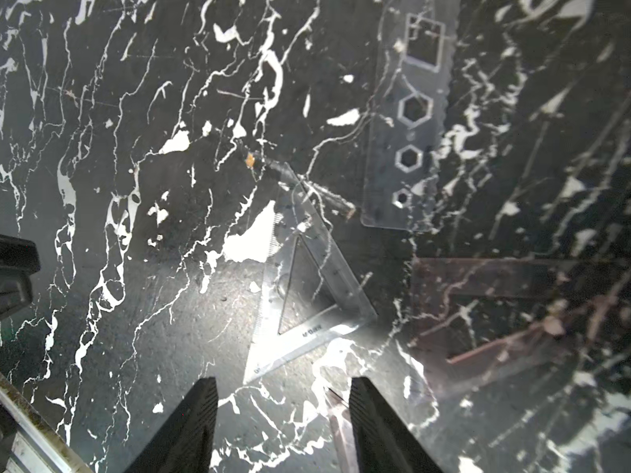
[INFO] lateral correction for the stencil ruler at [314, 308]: Right
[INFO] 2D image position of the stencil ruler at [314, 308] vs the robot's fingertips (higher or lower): Higher
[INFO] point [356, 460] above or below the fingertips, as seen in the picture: Below
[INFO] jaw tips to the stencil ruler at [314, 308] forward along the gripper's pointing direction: 5.1 cm
